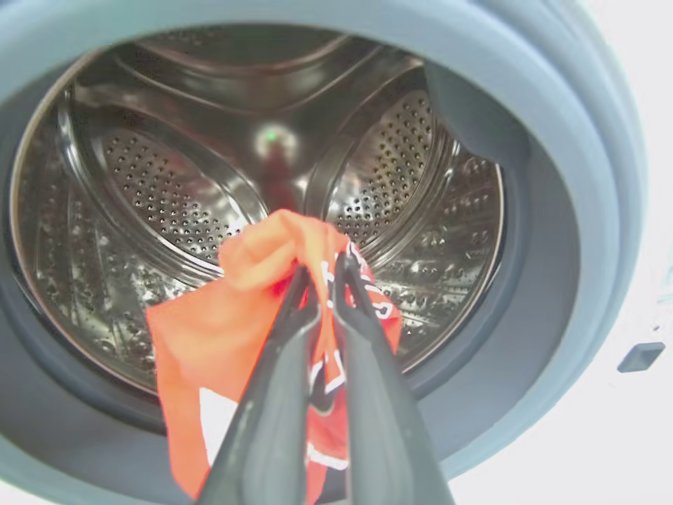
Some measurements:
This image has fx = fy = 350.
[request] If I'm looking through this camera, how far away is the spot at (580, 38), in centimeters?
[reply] 9.5 cm
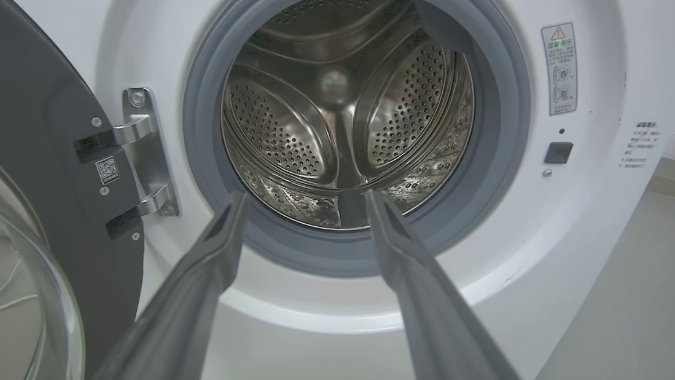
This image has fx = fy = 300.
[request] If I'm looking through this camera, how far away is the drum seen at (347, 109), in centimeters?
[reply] 65.9 cm
